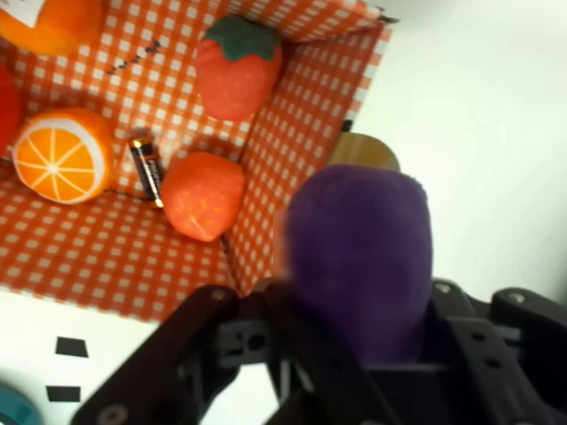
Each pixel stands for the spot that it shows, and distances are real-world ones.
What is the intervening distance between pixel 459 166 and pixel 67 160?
0.861 ft

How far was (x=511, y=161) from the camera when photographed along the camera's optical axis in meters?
0.326

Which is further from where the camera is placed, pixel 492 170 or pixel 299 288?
pixel 492 170

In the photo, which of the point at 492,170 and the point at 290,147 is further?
the point at 492,170

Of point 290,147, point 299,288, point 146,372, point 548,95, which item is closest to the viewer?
point 146,372

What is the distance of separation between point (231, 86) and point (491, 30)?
0.177 metres

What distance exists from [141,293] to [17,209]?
9.0 cm

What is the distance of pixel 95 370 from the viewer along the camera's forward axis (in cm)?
35.2

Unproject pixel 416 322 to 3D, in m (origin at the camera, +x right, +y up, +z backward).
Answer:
(0.035, -0.029, -0.115)

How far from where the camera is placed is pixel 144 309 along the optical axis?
0.225 m

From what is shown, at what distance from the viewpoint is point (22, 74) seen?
0.829 ft

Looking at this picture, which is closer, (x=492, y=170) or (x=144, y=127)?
(x=144, y=127)

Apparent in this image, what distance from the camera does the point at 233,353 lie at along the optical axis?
0.117m

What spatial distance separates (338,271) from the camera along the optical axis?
11.0 centimetres

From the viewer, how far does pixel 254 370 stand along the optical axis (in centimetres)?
37.6

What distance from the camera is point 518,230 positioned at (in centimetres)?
35.2

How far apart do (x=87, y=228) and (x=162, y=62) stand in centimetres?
11.0

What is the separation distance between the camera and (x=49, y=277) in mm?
215

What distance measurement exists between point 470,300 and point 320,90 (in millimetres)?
133

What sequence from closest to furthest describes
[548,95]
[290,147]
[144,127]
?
1. [290,147]
2. [144,127]
3. [548,95]

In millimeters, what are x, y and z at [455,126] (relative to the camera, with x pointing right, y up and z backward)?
(119, 60, -308)

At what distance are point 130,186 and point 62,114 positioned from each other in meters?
0.070

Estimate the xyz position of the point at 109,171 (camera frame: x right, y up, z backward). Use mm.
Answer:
(-105, 25, -256)
